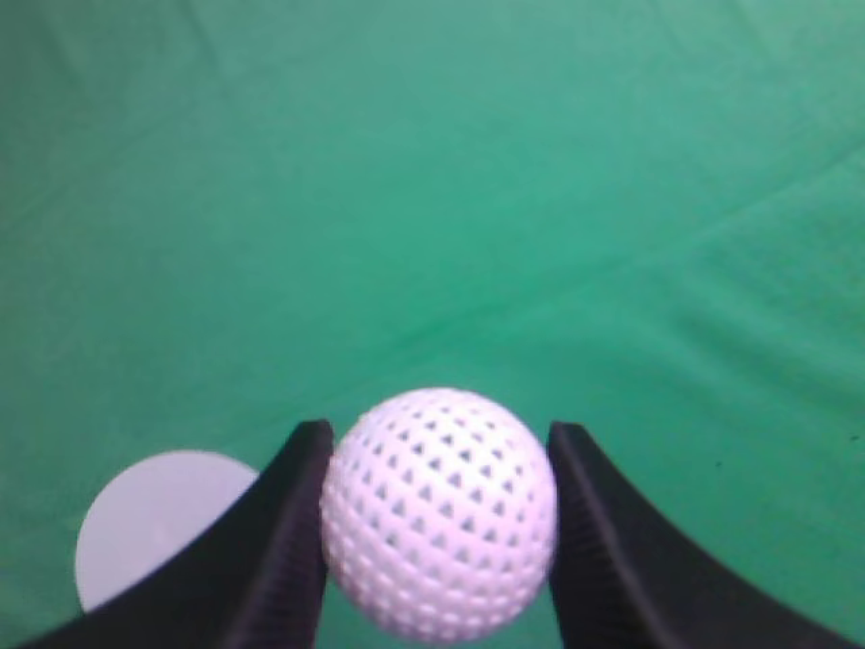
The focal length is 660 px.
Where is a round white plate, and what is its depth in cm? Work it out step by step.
Location: (153, 525)
Endpoints: (74, 569), (223, 455)
Size in the image = √((223 - 74)² + (569 - 455)²) = 188 px
True size ≈ 9.8 cm
Distance from the camera = focal length · true size / size in the image = 660 · 9.8 / 188 = 34.4 cm
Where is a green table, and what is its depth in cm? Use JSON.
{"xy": [473, 203], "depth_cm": 30.9}
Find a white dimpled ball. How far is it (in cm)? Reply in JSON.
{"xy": [441, 519], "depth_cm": 9.2}
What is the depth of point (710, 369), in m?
0.286
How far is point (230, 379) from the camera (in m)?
0.337
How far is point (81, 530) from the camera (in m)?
0.341
